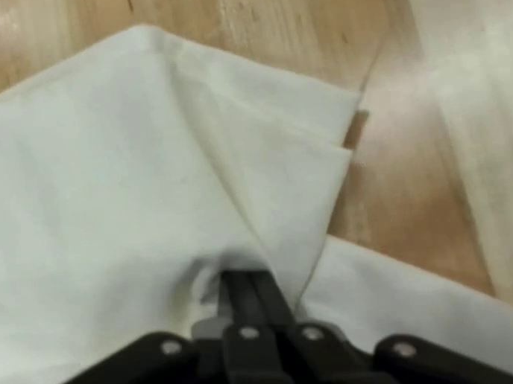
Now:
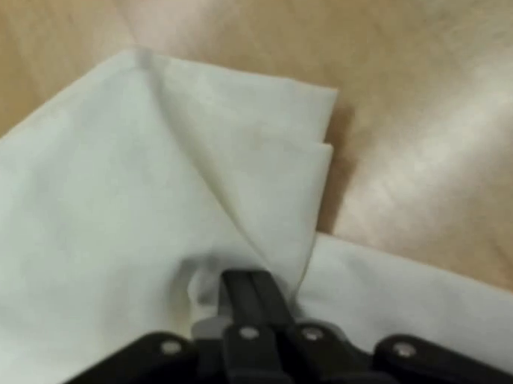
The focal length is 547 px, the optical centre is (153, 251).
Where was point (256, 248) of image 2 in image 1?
moved
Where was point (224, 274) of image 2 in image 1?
moved
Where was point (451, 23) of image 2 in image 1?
out of view
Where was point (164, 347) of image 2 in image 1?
on the gripper
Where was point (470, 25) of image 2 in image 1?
out of view
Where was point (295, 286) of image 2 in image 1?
moved
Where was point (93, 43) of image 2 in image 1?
out of view
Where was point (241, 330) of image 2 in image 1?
on the gripper
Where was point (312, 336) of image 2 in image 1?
on the gripper
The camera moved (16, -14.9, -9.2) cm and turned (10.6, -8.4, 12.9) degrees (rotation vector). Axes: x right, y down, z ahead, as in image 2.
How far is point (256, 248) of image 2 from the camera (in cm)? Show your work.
In image 1: it moved, so can't triangulate
Depth by eye ≈ 16.9 cm
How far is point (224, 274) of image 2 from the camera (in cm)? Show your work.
In image 1: it moved, so can't triangulate
Depth by eye ≈ 16.3 cm
